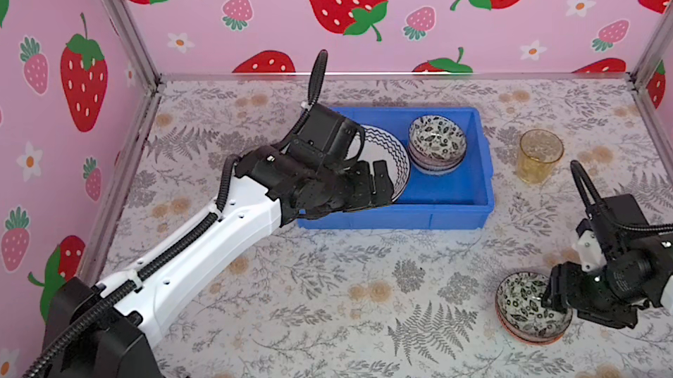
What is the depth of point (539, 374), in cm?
82.1
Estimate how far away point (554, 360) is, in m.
0.835
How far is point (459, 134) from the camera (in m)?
1.030
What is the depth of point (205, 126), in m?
1.148
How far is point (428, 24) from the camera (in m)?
1.172
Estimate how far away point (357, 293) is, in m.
0.906
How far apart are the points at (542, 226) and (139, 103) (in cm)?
96.4
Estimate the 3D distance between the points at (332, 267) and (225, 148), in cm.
36.7
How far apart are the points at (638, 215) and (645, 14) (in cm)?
65.9
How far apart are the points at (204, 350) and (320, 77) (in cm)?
51.1
